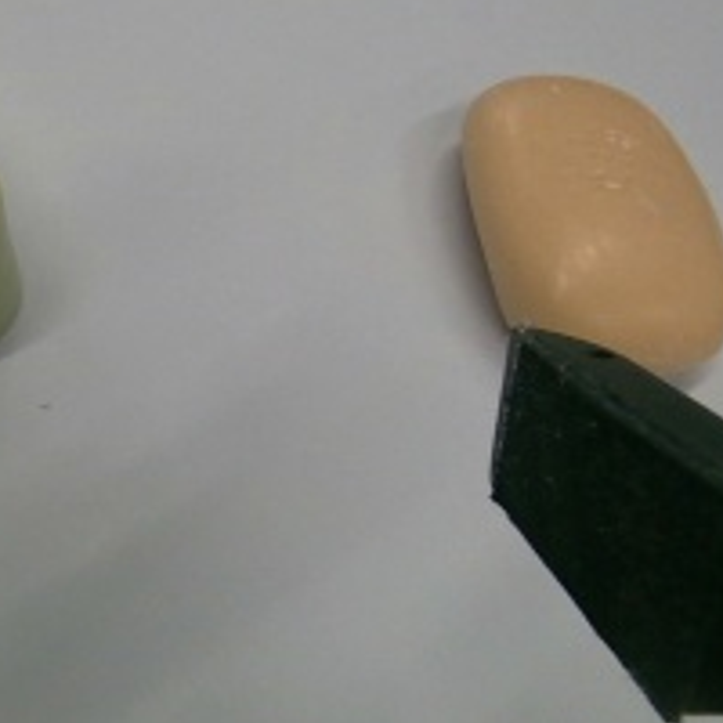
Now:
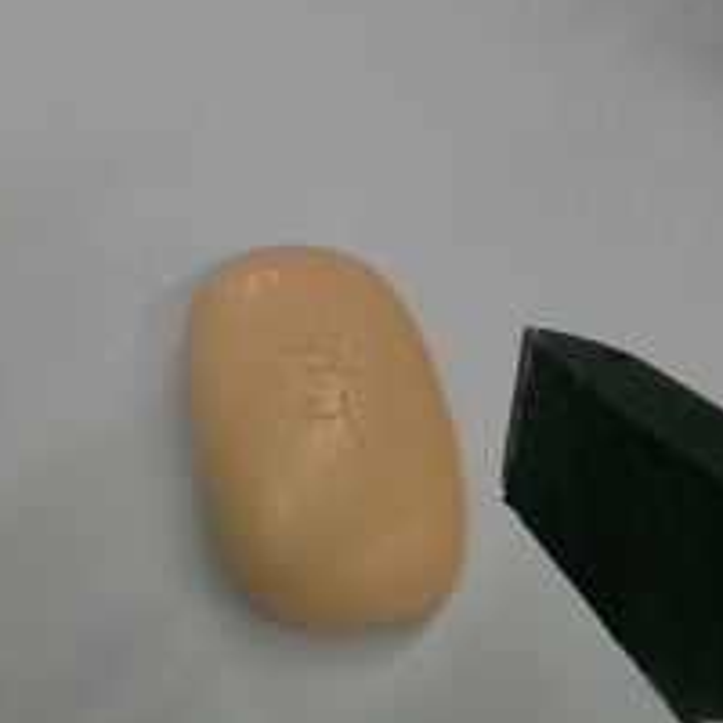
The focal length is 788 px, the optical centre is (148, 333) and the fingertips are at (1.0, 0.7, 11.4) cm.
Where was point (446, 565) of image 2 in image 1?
[718, 324]
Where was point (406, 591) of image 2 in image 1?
[687, 336]
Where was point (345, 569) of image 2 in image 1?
[633, 309]
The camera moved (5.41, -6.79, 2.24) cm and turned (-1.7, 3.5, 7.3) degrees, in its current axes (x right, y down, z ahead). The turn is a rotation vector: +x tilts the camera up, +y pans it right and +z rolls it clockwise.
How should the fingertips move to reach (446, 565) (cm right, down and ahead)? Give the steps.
In image 1: (718, 324)
Lens distortion: small
Corrected for the turn = (718, 324) rotated by (1.7, -3.5, -7.3) degrees = (642, 235)
Disparity in y = 235 − 565 = -330 px
Pixels from centre = 235 − 333 = -98 px
Depth = (focal length × move down − pixels from centre × move ahead) ÷ disparity = (788 × (-6.79) − (-98) × 2.24) ÷ (-330) = (-5350.52 − (-219.52)) ÷ (-330) = -5131 ÷ (-330) = 15.5 cm
Right of the camera = (x − centre x) × depth ÷ focal length = (446 − 148) × 15.5 ÷ 788 = 5.9 cm
Down from the camera = (y − centre y) × depth ÷ focal length = (565 − 333) × 15.5 ÷ 788 = 4.6 cm
From the fingertips = (right, down, depth) − fingertips = (5.9, 4.6, 15.5) − (1.0, 0.7, 11.4) = (4.9, 3.9, 4.1) cm
Is that point where the fingertips would close? no
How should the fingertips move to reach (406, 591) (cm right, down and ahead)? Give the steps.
In image 1: (687, 336)
Lens distortion: small
Corrected for the turn = (687, 336) rotated by (1.7, -3.5, -7.3) degrees = (615, 250)
Disparity in y = 250 − 591 = -341 px
Pixels from centre = 250 − 333 = -83 px
Depth = (focal length × move down − pixels from centre × move ahead) ÷ disparity = (788 × (-6.79) − (-83) × 2.24) ÷ (-341) = (-5350.52 − (-185.92)) ÷ (-341) = -5164.6 ÷ (-341) = 15.1 cm
Right of the camera = (x − centre x) × depth ÷ focal length = (406 − 148) × 15.1 ÷ 788 = 4.9 cm
Down from the camera = (y − centre y) × depth ÷ focal length = (591 − 333) × 15.1 ÷ 788 = 4.9 cm
From the fingertips = (right, down, depth) − fingertips = (4.9, 4.9, 15.1) − (1.0, 0.7, 11.4) = (3.9, 4.2, 3.7) cm
Is that point where the fingertips would close? no
